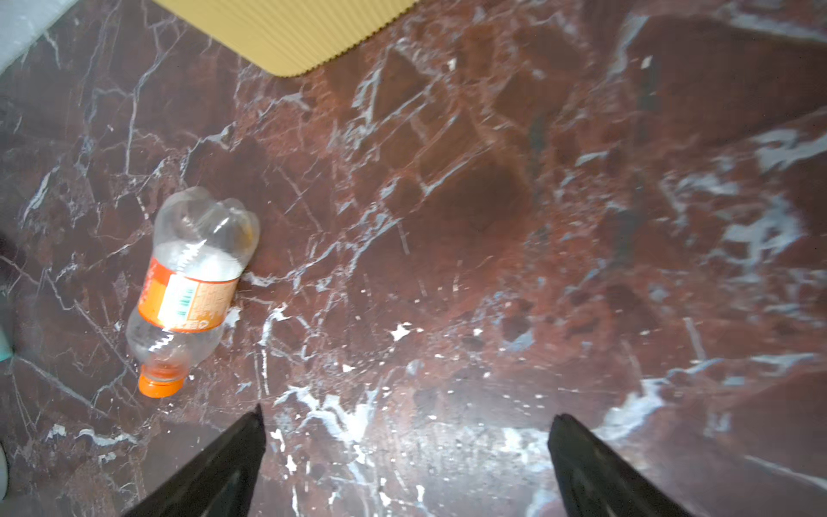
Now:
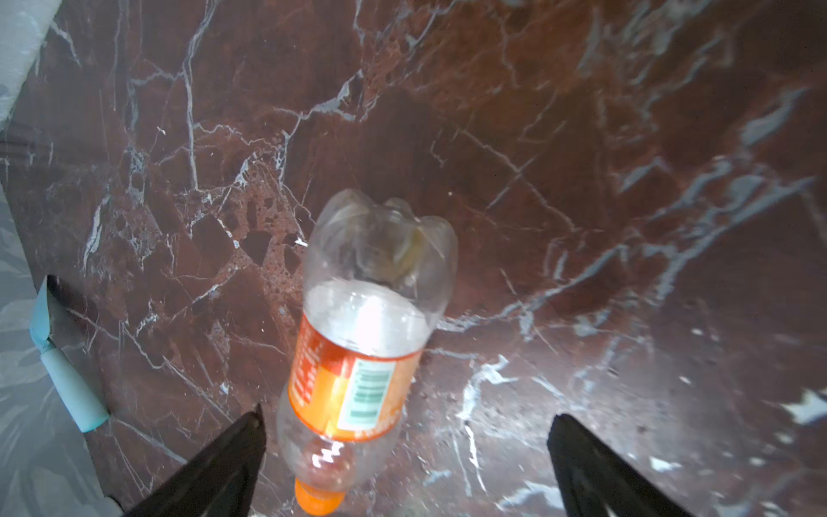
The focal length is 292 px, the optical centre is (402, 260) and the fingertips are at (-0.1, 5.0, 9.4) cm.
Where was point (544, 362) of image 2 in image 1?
[302, 306]
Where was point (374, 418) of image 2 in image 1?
[185, 317]
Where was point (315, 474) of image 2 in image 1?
[152, 359]
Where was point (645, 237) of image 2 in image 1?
[347, 238]
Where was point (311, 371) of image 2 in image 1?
[149, 282]
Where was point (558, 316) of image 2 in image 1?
[310, 279]
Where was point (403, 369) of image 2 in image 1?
[204, 289]
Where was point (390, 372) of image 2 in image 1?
[194, 288]
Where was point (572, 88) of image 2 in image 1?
[324, 157]
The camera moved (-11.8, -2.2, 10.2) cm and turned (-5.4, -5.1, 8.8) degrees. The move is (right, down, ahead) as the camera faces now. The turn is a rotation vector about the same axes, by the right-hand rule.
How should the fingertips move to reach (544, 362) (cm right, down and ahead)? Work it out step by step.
Same point in image 1: (302, 306)
Lens distortion: small
With the camera's turn undone = (302, 306) rotated by (5.4, 5.1, -8.8) degrees = (337, 290)
Disparity in x = 337 - 544 = -207 px
Pixels from centre = 337 - 402 = -65 px
Depth = (focal length * move right - pixels from centre * move ahead) / disparity = (292 * (-11.8) - (-65) * 10.2) / (-207) = (-3445.6 - (-663)) / (-207) = -2782.6 / (-207) = 13.4 cm
Right of the camera ≈ 6.6 cm
Down from the camera ≈ 4.4 cm
From the fingertips = (right, down, depth) - fingertips = (6.6, 4.4, 13.4) - (-0.1, 5.0, 9.4) = (6.7, -0.6, 4.0) cm
Would closing now pinch that exact spot? no
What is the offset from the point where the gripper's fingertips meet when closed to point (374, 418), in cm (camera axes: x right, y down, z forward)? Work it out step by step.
Same point in image 1: (185, 317)
Lens distortion: small
With the camera's turn undone = (185, 317) rotated by (5.4, 5.1, -8.8) degrees = (234, 315)
Disparity in x = 234 - 374 = -140 px
Pixels from centre = 234 - 402 = -168 px
Depth = (focal length * move right - pixels from centre * move ahead) / disparity = (292 * (-11.8) - (-168) * 10.2) / (-140) = (-3445.6 - (-1713.6)) / (-140) = -1732 / (-140) = 12.4 cm
Right of the camera ≈ -1.2 cm
Down from the camera ≈ 6.3 cm
From the fingertips = (right, down, depth) - fingertips = (-1.2, 6.3, 12.4) - (-0.1, 5.0, 9.4) = (-1.1, 1.3, 3.0) cm
Would closing now pinch that exact spot? no
